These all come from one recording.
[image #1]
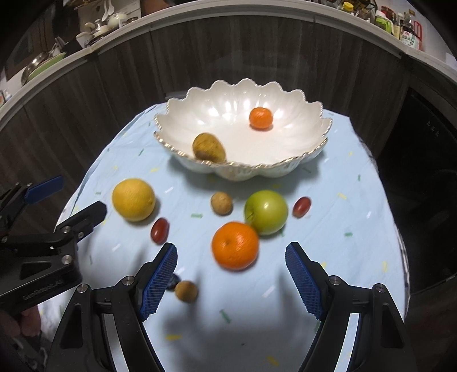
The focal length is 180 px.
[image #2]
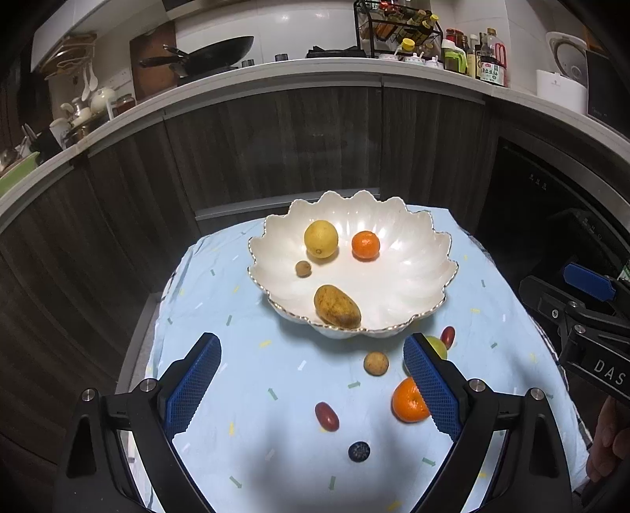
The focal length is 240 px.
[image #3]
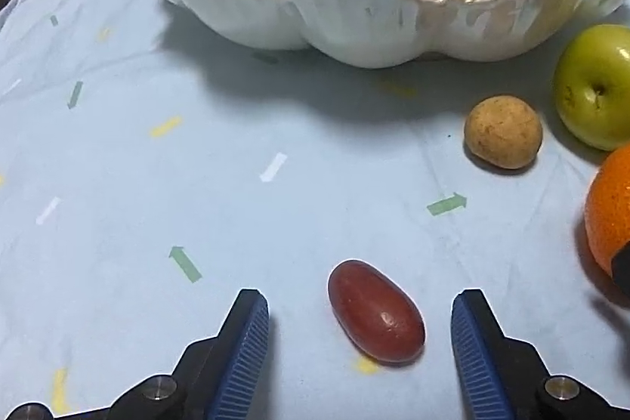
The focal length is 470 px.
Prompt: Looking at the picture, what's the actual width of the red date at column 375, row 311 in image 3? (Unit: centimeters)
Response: 1.9 centimetres

